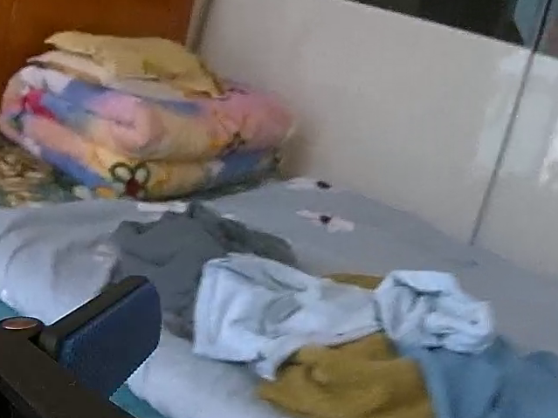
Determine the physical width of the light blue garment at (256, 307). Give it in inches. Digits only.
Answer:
6
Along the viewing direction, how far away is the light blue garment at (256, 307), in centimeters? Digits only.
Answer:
67
